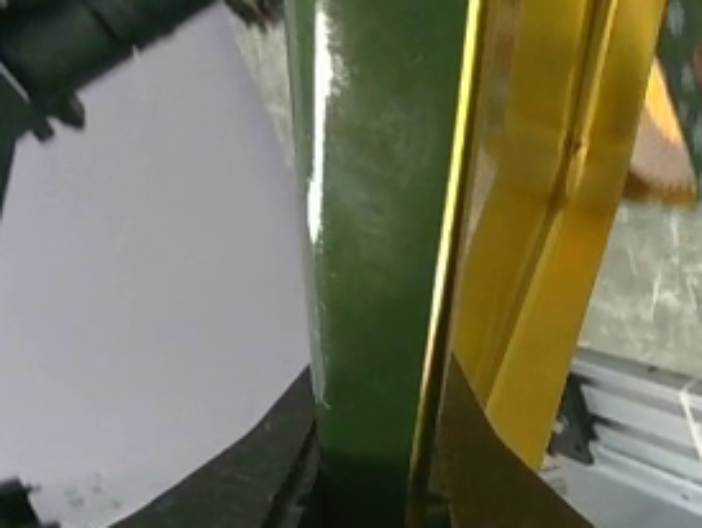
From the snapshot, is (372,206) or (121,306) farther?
(121,306)

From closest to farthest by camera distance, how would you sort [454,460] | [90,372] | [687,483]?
1. [454,460]
2. [687,483]
3. [90,372]

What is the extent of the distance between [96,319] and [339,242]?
0.861 m

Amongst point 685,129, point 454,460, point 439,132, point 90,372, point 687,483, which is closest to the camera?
point 439,132

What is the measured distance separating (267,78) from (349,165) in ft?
2.744

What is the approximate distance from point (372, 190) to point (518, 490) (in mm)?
31

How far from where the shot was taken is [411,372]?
0.085 metres

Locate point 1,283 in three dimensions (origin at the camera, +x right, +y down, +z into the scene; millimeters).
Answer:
(-295, 16, 873)

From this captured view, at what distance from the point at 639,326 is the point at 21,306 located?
1.792 feet

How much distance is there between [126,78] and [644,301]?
1.748ft

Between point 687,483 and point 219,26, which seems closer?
point 687,483

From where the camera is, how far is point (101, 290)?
2.977ft

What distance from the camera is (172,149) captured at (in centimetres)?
92.0

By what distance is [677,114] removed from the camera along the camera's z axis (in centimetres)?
39.2

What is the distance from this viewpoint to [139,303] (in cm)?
92.3

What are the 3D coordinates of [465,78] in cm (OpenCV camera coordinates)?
(0.8, -1.3, 7.0)

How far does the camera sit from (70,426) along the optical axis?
91.0cm

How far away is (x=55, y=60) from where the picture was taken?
0.493m

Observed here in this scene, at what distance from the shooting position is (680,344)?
0.538 metres

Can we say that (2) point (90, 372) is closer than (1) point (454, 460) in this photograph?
No

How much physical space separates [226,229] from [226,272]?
41mm

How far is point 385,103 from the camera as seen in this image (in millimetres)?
72

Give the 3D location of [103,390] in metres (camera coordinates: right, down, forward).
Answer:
(-0.219, 0.113, 0.919)
